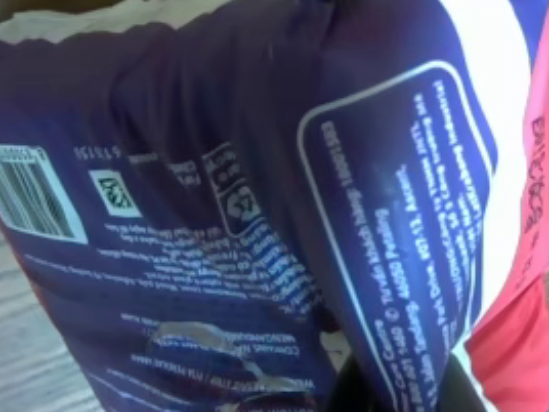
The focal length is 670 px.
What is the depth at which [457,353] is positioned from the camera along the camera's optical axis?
85 millimetres

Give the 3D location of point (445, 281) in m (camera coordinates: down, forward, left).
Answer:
(0.009, 0.078, -0.020)

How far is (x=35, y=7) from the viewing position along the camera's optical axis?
0.184 meters

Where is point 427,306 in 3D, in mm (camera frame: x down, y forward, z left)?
(12, 77, -18)

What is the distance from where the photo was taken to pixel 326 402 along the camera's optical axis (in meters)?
0.079

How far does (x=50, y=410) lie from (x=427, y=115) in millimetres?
199

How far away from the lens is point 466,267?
0.258 feet

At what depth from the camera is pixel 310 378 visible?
10.9 cm

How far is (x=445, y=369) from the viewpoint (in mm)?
84

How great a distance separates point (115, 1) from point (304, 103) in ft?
0.422

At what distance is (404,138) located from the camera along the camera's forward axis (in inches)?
2.88

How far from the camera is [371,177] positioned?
7.4 cm

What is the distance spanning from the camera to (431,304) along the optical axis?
0.077 metres

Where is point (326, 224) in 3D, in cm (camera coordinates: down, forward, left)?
(0.2, 7.7, -0.6)

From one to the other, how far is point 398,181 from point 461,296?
1.7 cm
